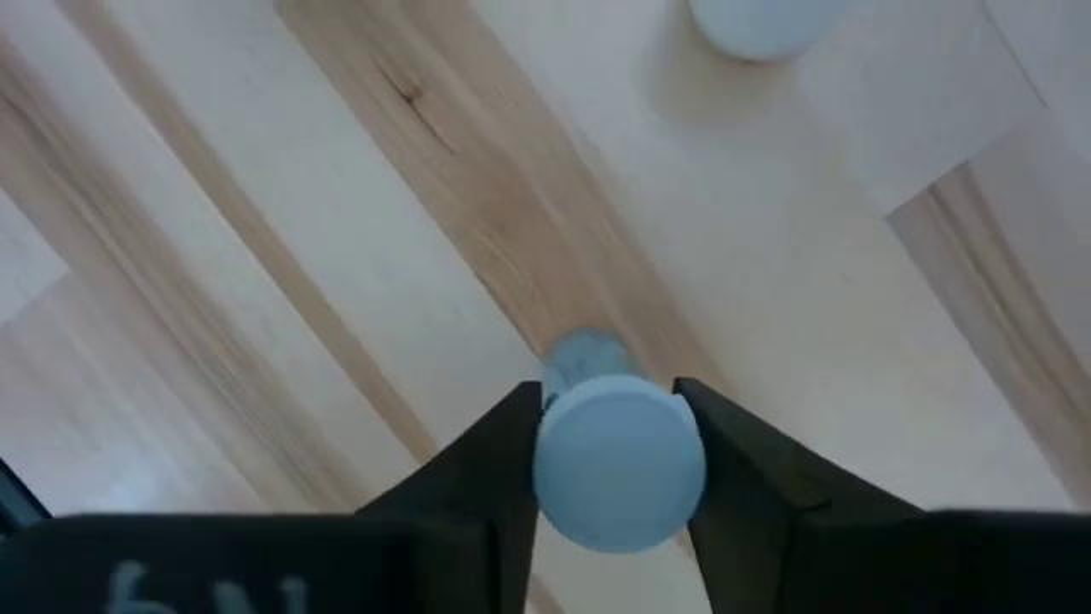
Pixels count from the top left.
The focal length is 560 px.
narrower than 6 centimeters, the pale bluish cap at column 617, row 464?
yes

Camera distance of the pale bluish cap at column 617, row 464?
8.2 centimeters

